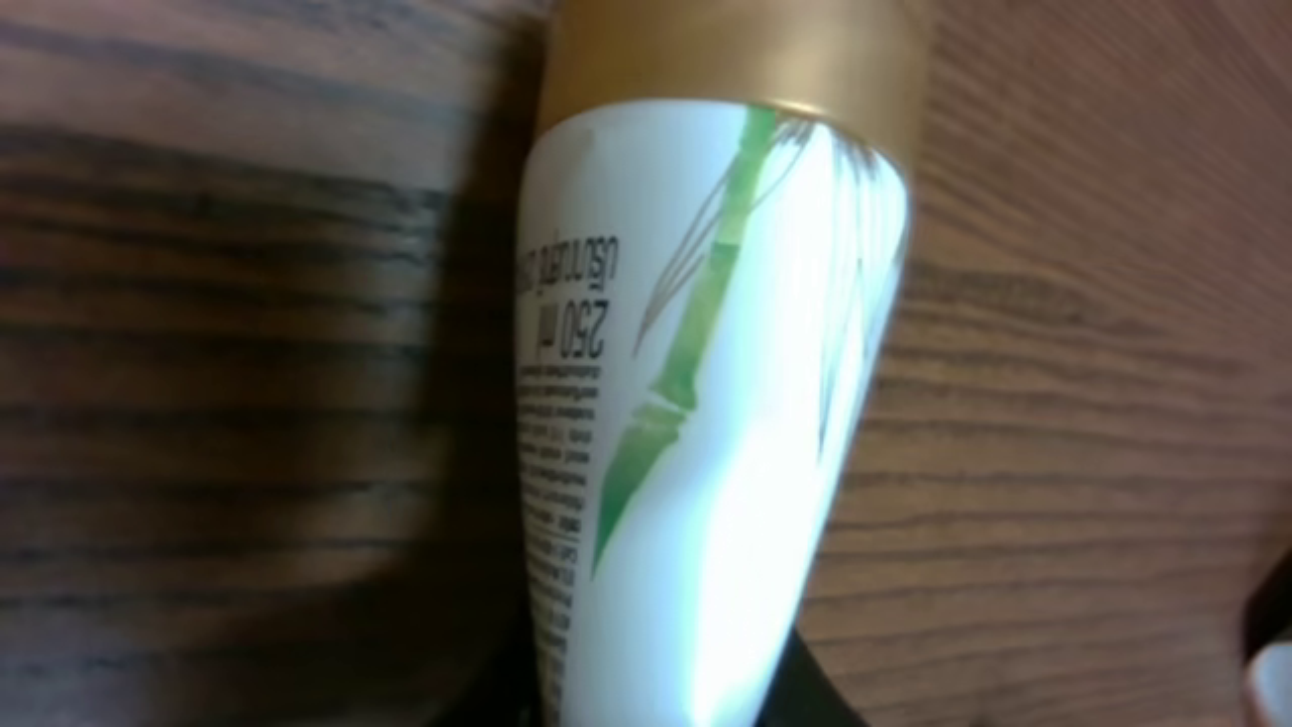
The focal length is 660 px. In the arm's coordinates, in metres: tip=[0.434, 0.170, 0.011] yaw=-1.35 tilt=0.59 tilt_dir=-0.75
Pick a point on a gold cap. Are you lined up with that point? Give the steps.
Gold cap: pixel (822, 59)
Where the gripper would land: (592, 560)
Gap right in the picture ≈ 0.002 m
Gap up in the picture ≈ 0.067 m
Picture right, in the arm's axes = (cos(yaw), sin(yaw)) = (cos(-1.35), sin(-1.35)) = (0.219, -0.976)
Picture up, in the arm's axes = (-sin(yaw), cos(yaw)) = (0.976, 0.219)
Move = gap right × picture right + gap up × picture up = 0.002 × (0.219, -0.976) + 0.067 × (0.976, 0.219) = (0.066, 0.013) m
Target = tip + move = (0.434, 0.170) + (0.066, 0.013) = (0.500, 0.183) m
Distance to move = √(0.066² + 0.013²) = 0.067 m
Lined up (within 0.02 m)? 0.067 ≥ 0.02, so no
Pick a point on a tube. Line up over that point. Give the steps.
Tube: pixel (715, 194)
Where the gripper would land: (592, 560)
Gap right in the picture ≈ -0.008 m (measured parallel to the ground, though from here the point appears right of the landing spot)
Gap up in the picture ≈ 0.054 m
Picture right, in the arm's axes = (cos(yaw), sin(yaw)) = (cos(-1.35), sin(-1.35)) = (0.219, -0.976)
Picture up, in the arm's axes = (-sin(yaw), cos(yaw)) = (0.976, 0.219)
Move = gap right × picture right + gap up × picture up = -0.008 × (0.219, -0.976) + 0.054 × (0.976, 0.219) = (0.051, 0.020) m
Target = tip + move = (0.434, 0.170) + (0.051, 0.020) = (0.485, 0.190) m
Distance to move = √(0.051² + 0.020²) = 0.055 m
Already lined up (within 0.02 m)? 0.055 ≥ 0.02, so no
